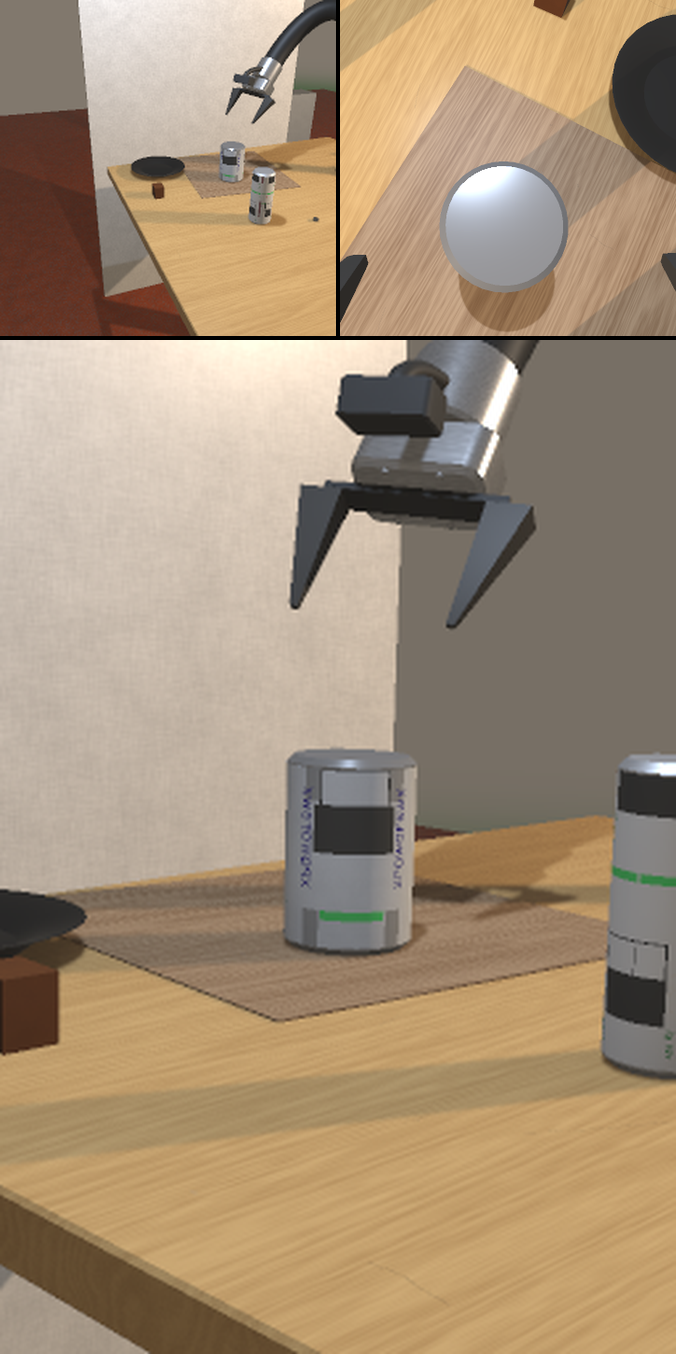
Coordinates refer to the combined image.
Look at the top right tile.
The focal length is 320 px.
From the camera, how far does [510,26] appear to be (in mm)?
335

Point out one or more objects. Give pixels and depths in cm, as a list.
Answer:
- can (503,227): 17.6 cm

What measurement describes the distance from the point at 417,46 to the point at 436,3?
0.06 m

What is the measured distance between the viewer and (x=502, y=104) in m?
0.31

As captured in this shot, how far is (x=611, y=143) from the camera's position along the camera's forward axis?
0.31m

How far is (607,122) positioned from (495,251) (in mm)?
201

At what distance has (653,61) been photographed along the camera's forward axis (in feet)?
1.08

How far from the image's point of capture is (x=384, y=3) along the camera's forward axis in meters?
0.33

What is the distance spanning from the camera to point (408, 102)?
307mm

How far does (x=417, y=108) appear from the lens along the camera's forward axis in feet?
1.00

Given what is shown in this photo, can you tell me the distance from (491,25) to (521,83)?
0.07 m

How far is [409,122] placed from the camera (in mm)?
302

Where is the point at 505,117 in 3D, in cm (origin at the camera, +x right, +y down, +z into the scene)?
(-0.3, -5.0, 30.9)

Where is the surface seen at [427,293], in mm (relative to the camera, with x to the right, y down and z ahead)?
(-69, 107, 267)

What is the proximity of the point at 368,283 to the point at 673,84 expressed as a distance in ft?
1.14
